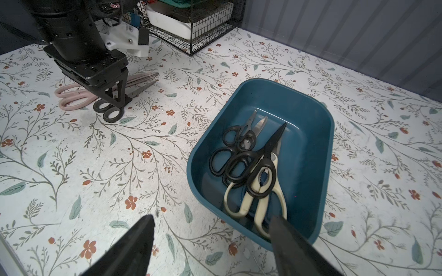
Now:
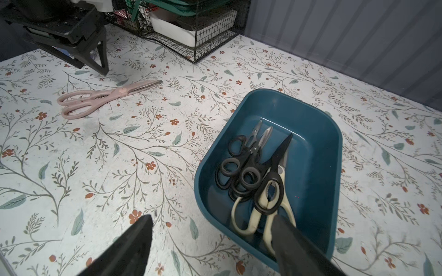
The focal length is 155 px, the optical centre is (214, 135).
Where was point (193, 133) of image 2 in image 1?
[189, 123]
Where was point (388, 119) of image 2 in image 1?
[383, 109]
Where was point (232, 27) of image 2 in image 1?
[229, 20]
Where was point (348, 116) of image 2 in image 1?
[343, 106]
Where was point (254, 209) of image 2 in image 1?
[246, 193]
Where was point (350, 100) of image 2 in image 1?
[345, 91]
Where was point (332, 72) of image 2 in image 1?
[329, 64]
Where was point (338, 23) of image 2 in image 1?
[335, 13]
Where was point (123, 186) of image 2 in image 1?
[119, 174]
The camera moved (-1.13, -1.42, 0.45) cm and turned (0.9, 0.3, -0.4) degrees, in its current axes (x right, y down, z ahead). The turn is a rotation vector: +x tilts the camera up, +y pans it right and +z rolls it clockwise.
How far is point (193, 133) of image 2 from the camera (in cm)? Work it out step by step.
Same point in image 1: (189, 123)
Lens distortion: small
Without the rotation = (189, 123) rotated by (-0.9, -0.3, 0.4) degrees = (188, 125)
Parallax in y = 125 − 133 = -8 px, too small to triangulate
Estimated depth ≈ 31.3 cm
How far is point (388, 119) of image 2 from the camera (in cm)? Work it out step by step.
Same point in image 1: (383, 109)
Lens distortion: small
Without the rotation = (383, 109) rotated by (-0.9, -0.3, 0.4) degrees = (381, 113)
Parallax in x = 381 − 388 = -7 px, too small to triangulate
Estimated depth ≈ 37.5 cm
